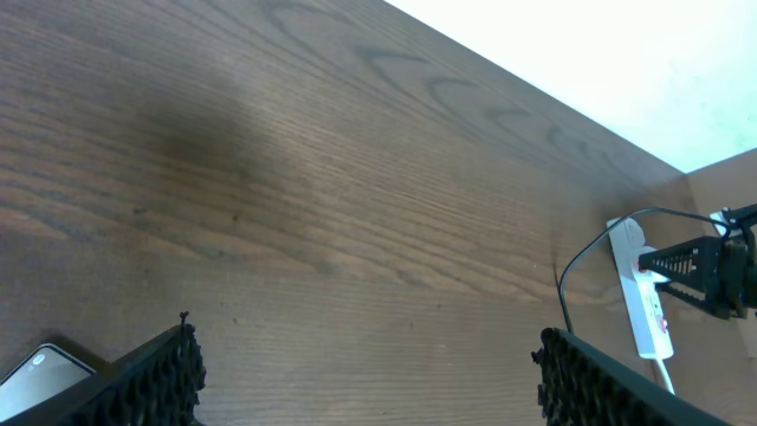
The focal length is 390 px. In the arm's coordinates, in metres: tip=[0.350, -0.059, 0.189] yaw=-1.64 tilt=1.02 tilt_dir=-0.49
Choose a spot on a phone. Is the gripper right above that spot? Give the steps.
Phone: pixel (51, 370)
Where the gripper would land: (208, 372)
Error right in the picture ~ -0.079 m
Error up in the picture ~ -0.002 m
Picture right, in the arm's axes = (cos(yaw), sin(yaw)) = (cos(-1.64), sin(-1.64)) = (-0.069, -0.998)
Picture up, in the arm's axes = (-sin(yaw), cos(yaw)) = (0.998, -0.069)
Move = error right * picture right + error up * picture up = -0.079 * (-0.069, -0.998) + (-0.002) * (0.998, -0.069) = (0.003, 0.079) m
Target = tip + move = (0.350, -0.059) + (0.003, 0.079) = (0.353, 0.020) m
Length of the move = sqrt(0.003**2 + 0.079**2) = 0.079 m
Lined up (within 0.02 m)? 0.079 >= 0.02, so no
